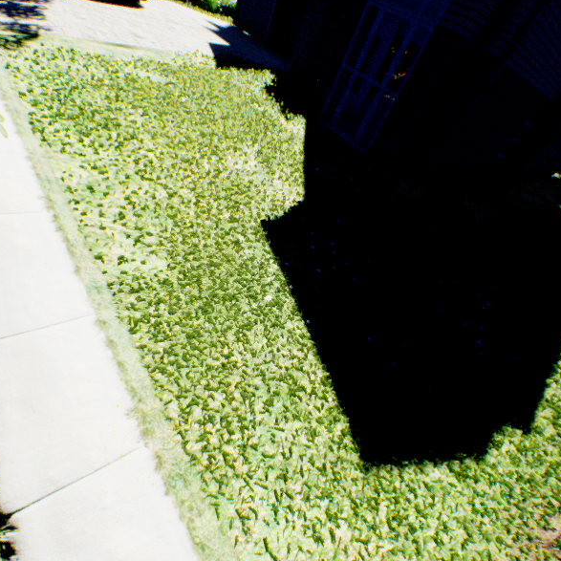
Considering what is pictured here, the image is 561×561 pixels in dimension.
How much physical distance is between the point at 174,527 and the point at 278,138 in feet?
32.5

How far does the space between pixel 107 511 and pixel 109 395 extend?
3.53ft

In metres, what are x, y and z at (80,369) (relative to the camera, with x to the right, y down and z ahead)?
(-2.23, 0.99, 3.36)

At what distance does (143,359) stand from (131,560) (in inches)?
75.8

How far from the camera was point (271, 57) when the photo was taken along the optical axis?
18.1 m

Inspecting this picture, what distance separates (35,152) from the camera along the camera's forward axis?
574cm

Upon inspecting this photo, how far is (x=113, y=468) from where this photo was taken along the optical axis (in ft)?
9.34

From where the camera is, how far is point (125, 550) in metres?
2.50

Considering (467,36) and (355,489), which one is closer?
(355,489)

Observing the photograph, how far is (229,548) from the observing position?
2797mm

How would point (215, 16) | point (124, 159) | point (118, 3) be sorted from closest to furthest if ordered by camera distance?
point (124, 159) → point (118, 3) → point (215, 16)

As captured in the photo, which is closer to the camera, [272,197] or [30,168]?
[30,168]

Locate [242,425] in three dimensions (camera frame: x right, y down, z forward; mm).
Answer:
(-462, 1745, 3633)

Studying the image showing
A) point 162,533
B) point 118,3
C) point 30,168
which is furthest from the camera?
point 118,3

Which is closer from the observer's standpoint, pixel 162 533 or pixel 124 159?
pixel 162 533

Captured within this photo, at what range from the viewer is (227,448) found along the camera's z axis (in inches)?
135

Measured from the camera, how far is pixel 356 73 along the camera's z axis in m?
10.1

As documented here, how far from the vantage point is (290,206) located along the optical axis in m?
7.33

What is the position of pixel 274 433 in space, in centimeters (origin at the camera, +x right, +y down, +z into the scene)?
(-7, 185, 366)

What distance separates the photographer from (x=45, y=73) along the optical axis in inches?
328

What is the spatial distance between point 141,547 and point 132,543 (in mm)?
87

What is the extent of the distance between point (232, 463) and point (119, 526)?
1.13 meters

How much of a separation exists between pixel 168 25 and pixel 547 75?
654 inches
